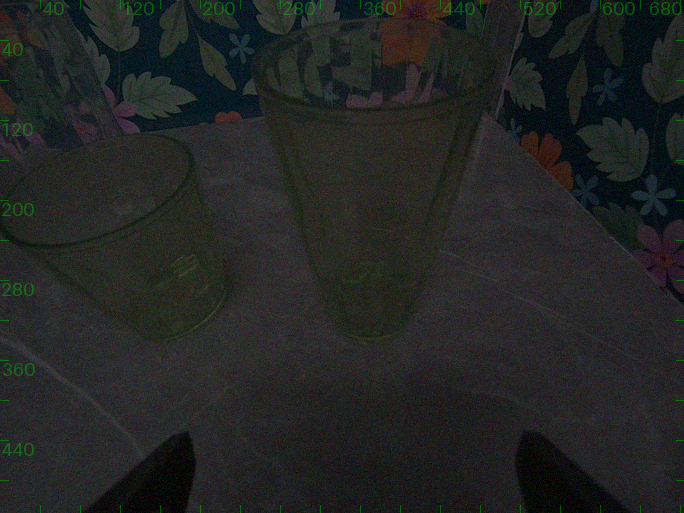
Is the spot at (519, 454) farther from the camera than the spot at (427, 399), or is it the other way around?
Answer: the spot at (427, 399)
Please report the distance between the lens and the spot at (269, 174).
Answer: about 319 millimetres
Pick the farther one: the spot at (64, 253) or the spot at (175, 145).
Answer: the spot at (175, 145)
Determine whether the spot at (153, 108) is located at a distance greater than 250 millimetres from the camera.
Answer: yep
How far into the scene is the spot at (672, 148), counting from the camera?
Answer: about 256 millimetres
